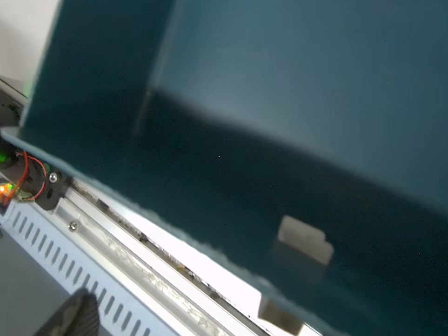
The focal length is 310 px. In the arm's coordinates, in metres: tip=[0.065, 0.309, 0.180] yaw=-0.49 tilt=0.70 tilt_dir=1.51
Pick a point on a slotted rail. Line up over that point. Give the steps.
Slotted rail: pixel (141, 329)
Where the gripper would land: (274, 231)
Gap right in the image: about -0.119 m
Gap up in the image: about -0.085 m
Image right, in the arm's axes = (cos(yaw), sin(yaw)) = (cos(-0.49), sin(-0.49)) = (0.882, -0.471)
Image up, in the arm's axes = (-sin(yaw), cos(yaw)) = (0.471, 0.882)
Move = gap right * image right + gap up * image up = -0.119 * (0.882, -0.471) + (-0.085) * (0.471, 0.882) = (-0.145, -0.019) m
New position = tip + move = (0.065, 0.309) + (-0.145, -0.019) = (-0.080, 0.290) m
Distance to move = sqrt((-0.145)^2 + (-0.019)^2) = 0.146 m
Already lined up (within 0.02 m)? 0.146 >= 0.02, so no
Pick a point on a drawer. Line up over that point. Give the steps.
Drawer: pixel (382, 43)
Where the gripper would land: (274, 231)
Gap right in the image: about 0.060 m
Gap up in the image: about 0.084 m
Image right, in the arm's axes = (cos(yaw), sin(yaw)) = (cos(-0.49), sin(-0.49)) = (0.882, -0.471)
Image up, in the arm's axes = (-sin(yaw), cos(yaw)) = (0.471, 0.882)
Move = gap right * image right + gap up * image up = 0.060 * (0.882, -0.471) + 0.084 * (0.471, 0.882) = (0.092, 0.046) m
New position = tip + move = (0.065, 0.309) + (0.092, 0.046) = (0.157, 0.355) m
Distance to move = sqrt(0.092^2 + 0.046^2) = 0.103 m
Already lined up (within 0.02 m)? 0.103 >= 0.02, so no
